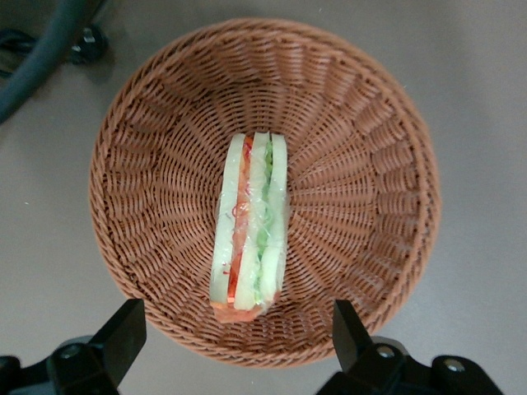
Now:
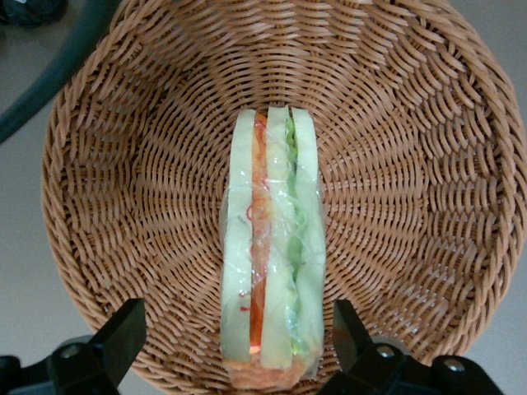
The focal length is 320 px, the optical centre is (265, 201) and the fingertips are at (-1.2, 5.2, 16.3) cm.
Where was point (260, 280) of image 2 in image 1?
[237, 256]
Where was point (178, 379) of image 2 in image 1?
[183, 331]
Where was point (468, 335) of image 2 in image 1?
[393, 305]
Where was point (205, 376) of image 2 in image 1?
[203, 331]
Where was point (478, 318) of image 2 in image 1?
[400, 292]
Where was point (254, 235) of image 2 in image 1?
[236, 226]
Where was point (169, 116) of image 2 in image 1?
[182, 135]
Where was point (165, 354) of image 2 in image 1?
[174, 313]
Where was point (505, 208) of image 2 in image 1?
[420, 214]
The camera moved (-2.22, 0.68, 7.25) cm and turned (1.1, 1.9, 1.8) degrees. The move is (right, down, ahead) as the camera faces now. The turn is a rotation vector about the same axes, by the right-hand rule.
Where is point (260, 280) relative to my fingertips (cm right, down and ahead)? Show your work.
Match in image 1: (237, 256)
Lens distortion: small
Without the rotation = (237, 256) rotated by (-1.1, -1.9, -1.8) degrees = (228, 264)
Shift in x = 228 − 260 = -32 px
Pixels from centre = 228 − 265 = -37 px
Depth = (focal length × move right − pixels from centre × move ahead) ÷ shift = (320 × (-2.22) − (-37) × 7.25) ÷ (-32) = (-710.4 − (-268.25)) ÷ (-32) = -442.15 ÷ (-32) = 13.8 cm
Right of the camera = (x − centre x) × depth ÷ focal length = (260 − 265) × 13.8 ÷ 320 = -0.2 cm
Down from the camera = (y − centre y) × depth ÷ focal length = (280 − 201) × 13.8 ÷ 320 = 3.4 cm
Offset = (right, down, depth) − fingertips = (-0.2, 3.4, 13.8) − (-1.2, 5.2, 16.3) = (1.0, -1.8, -2.5) cm
Between the fingers? no
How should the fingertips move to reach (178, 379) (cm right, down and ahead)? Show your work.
Match in image 1: (183, 331)
Lens distortion: small
Without the rotation = (183, 331) rotated by (-1.1, -1.9, -1.8) degrees = (175, 342)
Shift in y = 342 − 379 = -37 px
Pixels from centre = 342 − 201 = 141 px
Depth = (focal length × move down − pixels from centre × move ahead) ÷ shift = (320 × 0.68 − 141 × 7.25) ÷ (-37) = (217.6 − 1022.25) ÷ (-37) = -804.65 ÷ (-37) = 21.7 cm
Right of the camera ≈ -6.0 cm
Down from the camera ≈ 12.2 cm
Offset = (right, down, depth) − fingertips = (-6.0, 12.2, 21.7) − (-1.2, 5.2, 16.3) = (-4.8, 7.0, 5.4) cm
Between the fingers? no
